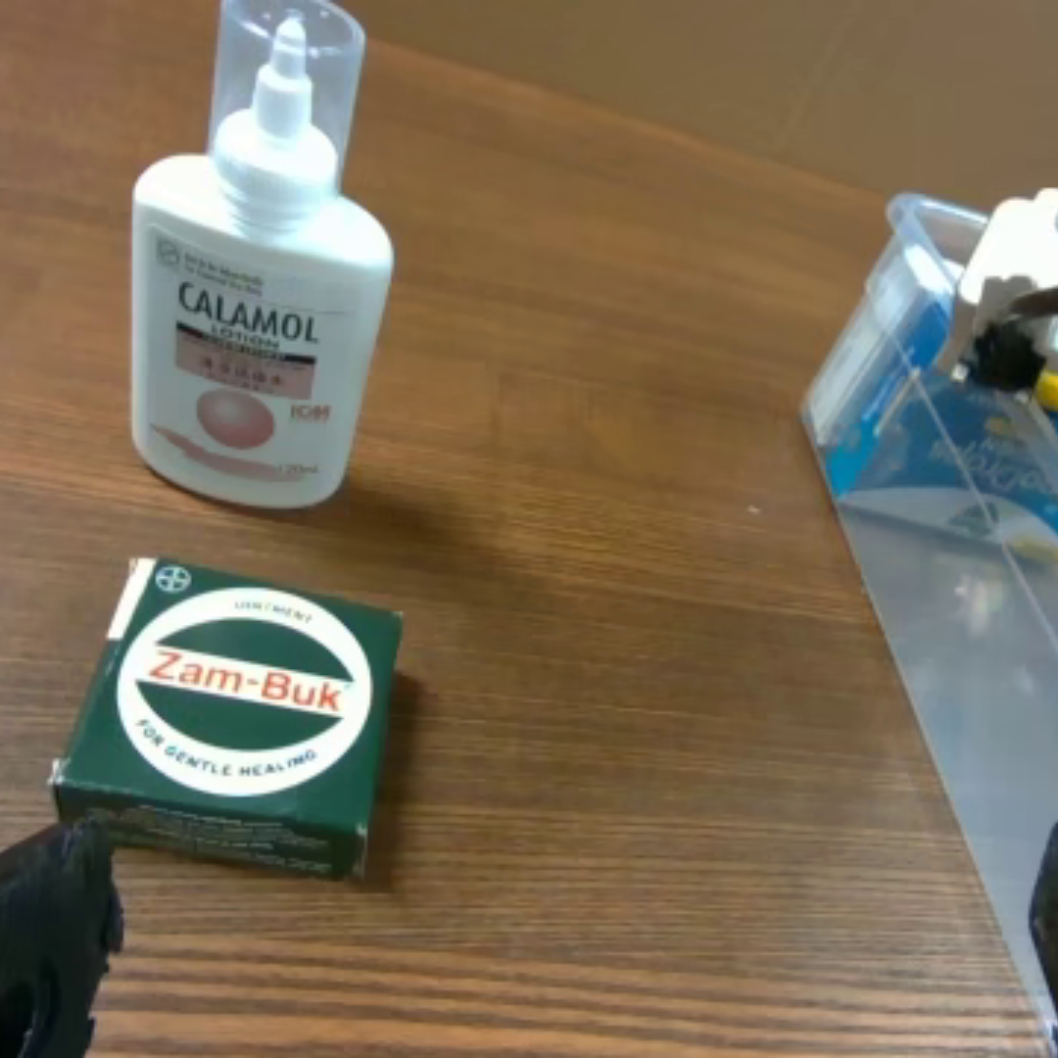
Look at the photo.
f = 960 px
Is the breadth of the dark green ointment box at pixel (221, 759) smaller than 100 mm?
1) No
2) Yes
2
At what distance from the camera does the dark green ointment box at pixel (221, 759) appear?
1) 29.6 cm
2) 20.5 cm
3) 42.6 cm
2
